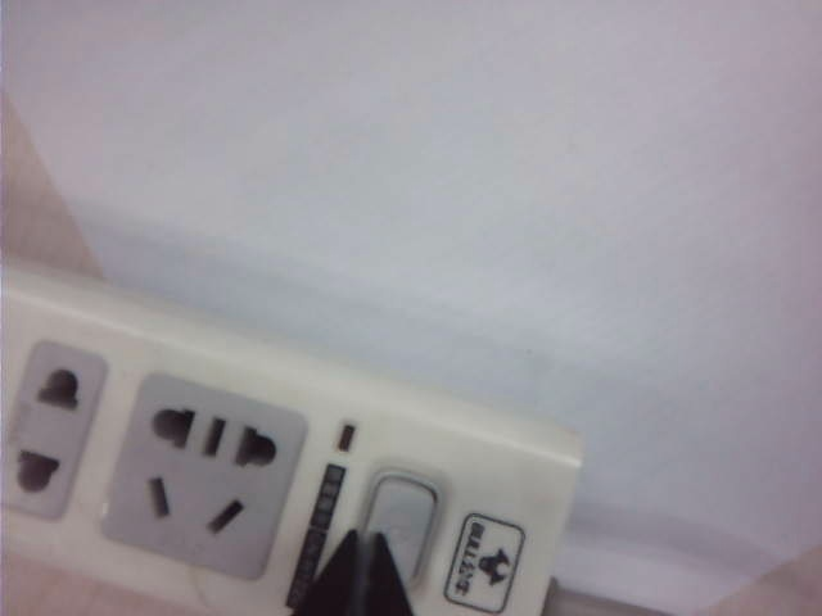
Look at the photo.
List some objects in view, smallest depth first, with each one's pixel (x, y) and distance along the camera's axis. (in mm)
white power strip: [154, 448]; 115 mm
white paper sheet: [603, 221]; 152 mm

